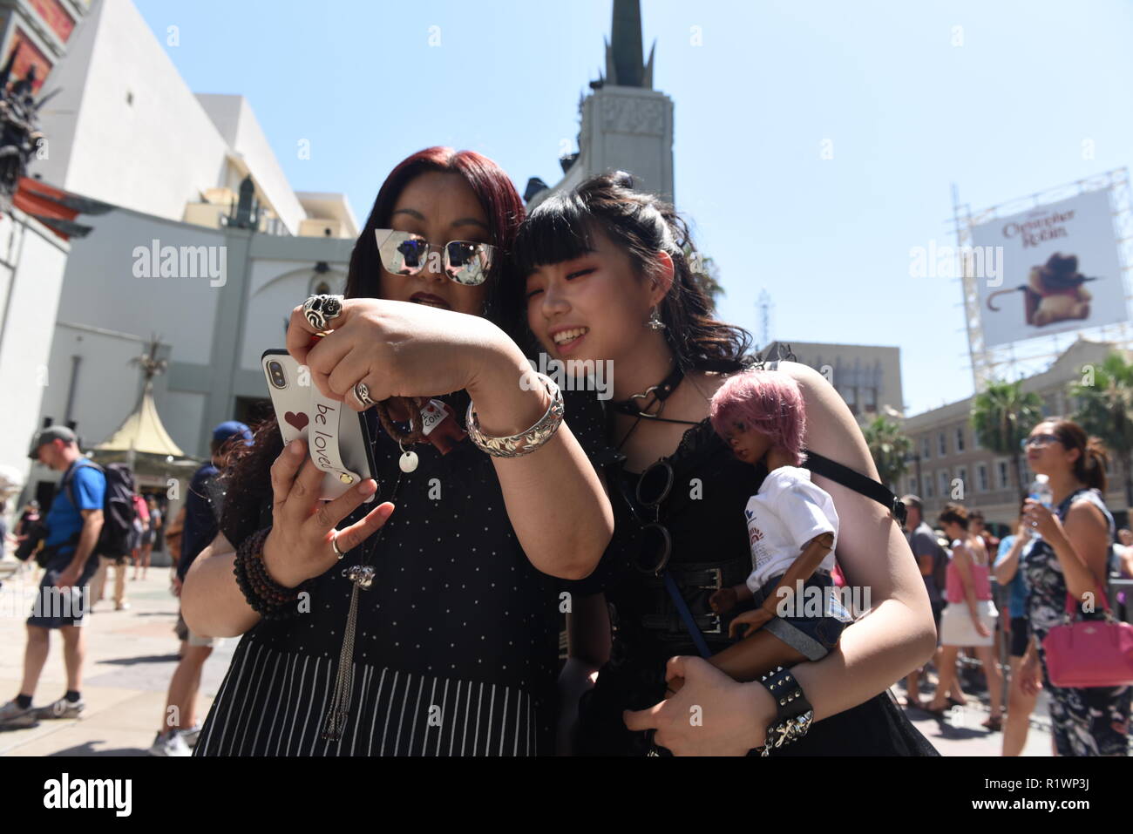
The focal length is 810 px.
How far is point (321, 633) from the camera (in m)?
0.77
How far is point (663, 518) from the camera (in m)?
0.80
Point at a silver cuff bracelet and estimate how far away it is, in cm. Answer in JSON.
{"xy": [522, 437], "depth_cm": 60.4}
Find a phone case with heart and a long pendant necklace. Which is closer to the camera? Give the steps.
Phone case with heart: pixel (320, 425), depth ≈ 64.7 cm
Long pendant necklace: pixel (366, 572), depth ≈ 74.1 cm
Depths: 64.7 < 74.1
Closer: phone case with heart
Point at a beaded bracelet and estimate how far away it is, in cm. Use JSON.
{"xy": [261, 580], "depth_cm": 73.9}
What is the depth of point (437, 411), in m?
0.78
